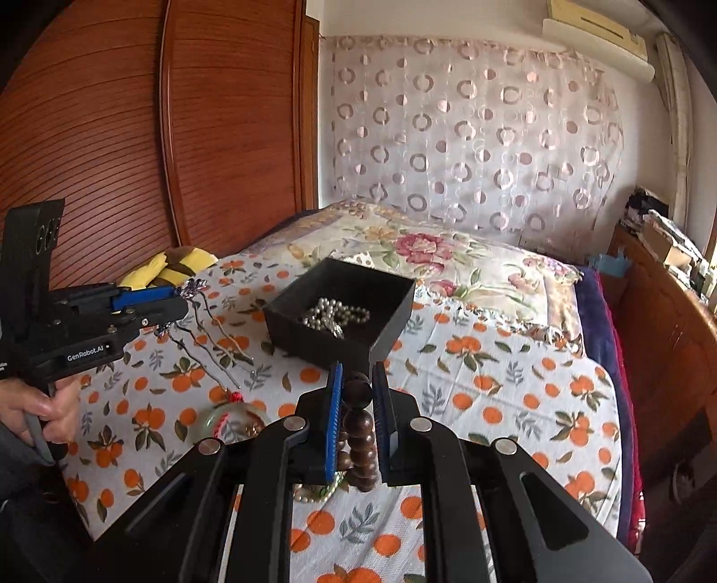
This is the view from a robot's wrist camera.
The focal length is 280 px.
Q1. What's the distance from my viewpoint to the spot at (580, 200) (inches)? Leave out the unit.
A1. 53.8

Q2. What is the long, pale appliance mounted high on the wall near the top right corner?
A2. It is a wall-mounted air conditioner.

Q3. Say whether the spot at (211, 261) sits closer to the lens than the spot at (322, 449) does.
A3. No.

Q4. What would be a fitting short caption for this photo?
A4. Sorting jewellery on a bed with handheld grippers

Q5. Determine whether the black box at (395, 323) or the spot at (395, 401) is closer to the camera.
A5. spot at (395, 401)

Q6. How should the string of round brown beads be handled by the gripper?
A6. Hold it gently but securely, and move it slowly so the string doesn't snag or snap.

